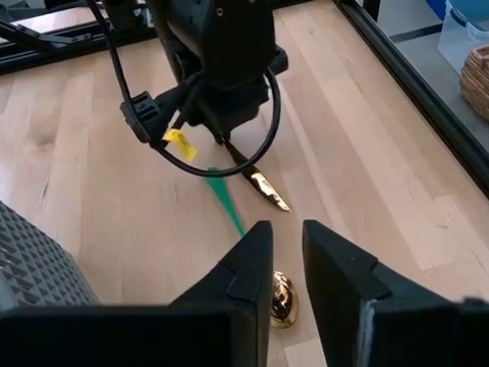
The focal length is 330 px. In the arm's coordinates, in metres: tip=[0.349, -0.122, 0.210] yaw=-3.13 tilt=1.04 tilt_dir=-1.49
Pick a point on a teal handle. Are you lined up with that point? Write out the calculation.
Teal handle: pixel (217, 188)
Going straight down, the gripper lands at: (297, 364)
Gap right in the picture: about -0.078 m
Gap up in the picture: about 0.182 m
Picture right, in the arm's axes = (cos(yaw), sin(yaw)) = (cos(-3.13), sin(-3.13)) = (-1.000, -0.012)
Picture up, in the arm's axes = (-sin(yaw), cos(yaw)) = (0.012, -1.000)
Move = gap right * picture right + gap up * picture up = -0.078 * (-1.000, -0.012) + 0.182 * (0.012, -1.000) = (0.080, -0.181) m
Goal = tip + move = (0.349, -0.122) + (0.080, -0.181) = (0.429, -0.303) m
Distance to move = sqrt(0.080^2 + (-0.181)^2) = 0.198 m
Lined up (within 0.02 m)? 0.198 >= 0.02, so no
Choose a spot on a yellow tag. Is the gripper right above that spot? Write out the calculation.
Yellow tag: pixel (173, 136)
Going straight down, the gripper lands at: (297, 364)
Gap right in the picture: about -0.104 m
Gap up in the picture: about 0.182 m
Picture right, in the arm's axes = (cos(yaw), sin(yaw)) = (cos(-3.13), sin(-3.13)) = (-1.000, -0.012)
Picture up, in the arm's axes = (-sin(yaw), cos(yaw)) = (0.012, -1.000)
Move = gap right * picture right + gap up * picture up = -0.104 * (-1.000, -0.012) + 0.182 * (0.012, -1.000) = (0.106, -0.181) m
Goal = tip + move = (0.349, -0.122) + (0.106, -0.181) = (0.455, -0.303) m
Distance to move = sqrt(0.106^2 + (-0.181)^2) = 0.210 m
Lined up (within 0.02 m)? 0.210 >= 0.02, so no
